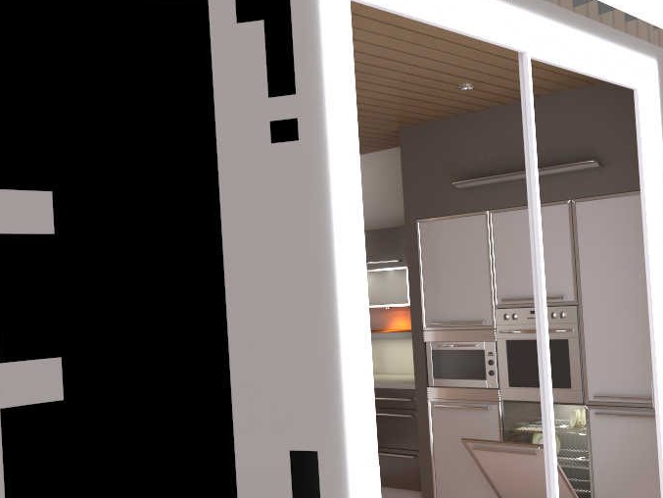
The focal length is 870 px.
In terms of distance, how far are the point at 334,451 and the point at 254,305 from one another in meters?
0.51

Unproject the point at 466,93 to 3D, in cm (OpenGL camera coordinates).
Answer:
(80, 91, -512)

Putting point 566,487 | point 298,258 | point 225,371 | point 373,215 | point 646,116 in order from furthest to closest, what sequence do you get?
point 373,215, point 566,487, point 646,116, point 298,258, point 225,371

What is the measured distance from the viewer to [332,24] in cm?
260

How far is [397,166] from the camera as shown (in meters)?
6.89

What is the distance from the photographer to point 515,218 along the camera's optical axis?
214 inches

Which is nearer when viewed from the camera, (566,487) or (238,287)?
(238,287)

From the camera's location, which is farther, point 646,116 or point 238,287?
point 646,116

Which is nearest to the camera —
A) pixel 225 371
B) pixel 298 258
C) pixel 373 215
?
pixel 225 371

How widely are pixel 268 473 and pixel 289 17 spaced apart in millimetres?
1257

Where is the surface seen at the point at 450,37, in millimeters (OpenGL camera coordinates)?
(546, 962, -3970)

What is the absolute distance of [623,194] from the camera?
491cm

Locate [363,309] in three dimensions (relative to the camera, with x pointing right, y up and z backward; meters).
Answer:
(0.10, -0.18, -2.64)

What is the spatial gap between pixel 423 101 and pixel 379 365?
2544mm

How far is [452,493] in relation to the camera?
227 inches

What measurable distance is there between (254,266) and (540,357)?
1.56 meters

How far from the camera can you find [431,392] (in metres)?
5.89

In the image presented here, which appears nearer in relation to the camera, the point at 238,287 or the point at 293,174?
the point at 238,287

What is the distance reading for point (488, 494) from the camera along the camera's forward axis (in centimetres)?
557

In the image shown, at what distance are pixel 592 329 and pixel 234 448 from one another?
3.35 metres

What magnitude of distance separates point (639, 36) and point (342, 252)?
2383 millimetres

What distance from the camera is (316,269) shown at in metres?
2.47

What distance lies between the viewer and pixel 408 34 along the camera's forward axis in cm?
389
